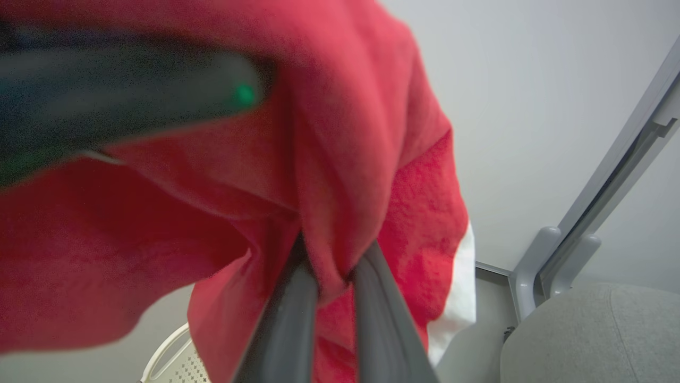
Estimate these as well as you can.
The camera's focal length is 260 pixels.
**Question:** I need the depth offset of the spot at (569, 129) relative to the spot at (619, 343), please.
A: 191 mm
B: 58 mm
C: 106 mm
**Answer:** A

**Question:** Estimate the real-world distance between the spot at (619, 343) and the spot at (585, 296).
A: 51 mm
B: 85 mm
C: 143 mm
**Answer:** B

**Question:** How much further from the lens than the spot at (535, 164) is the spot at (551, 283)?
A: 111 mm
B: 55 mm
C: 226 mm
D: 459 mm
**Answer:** A

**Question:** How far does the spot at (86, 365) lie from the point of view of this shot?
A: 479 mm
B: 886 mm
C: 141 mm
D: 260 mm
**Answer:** A

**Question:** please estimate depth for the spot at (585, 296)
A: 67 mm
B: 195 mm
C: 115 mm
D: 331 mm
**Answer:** D

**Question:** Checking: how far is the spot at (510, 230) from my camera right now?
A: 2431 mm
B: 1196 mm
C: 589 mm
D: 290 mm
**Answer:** C

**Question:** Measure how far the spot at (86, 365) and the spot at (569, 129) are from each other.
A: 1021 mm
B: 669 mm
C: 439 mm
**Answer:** A

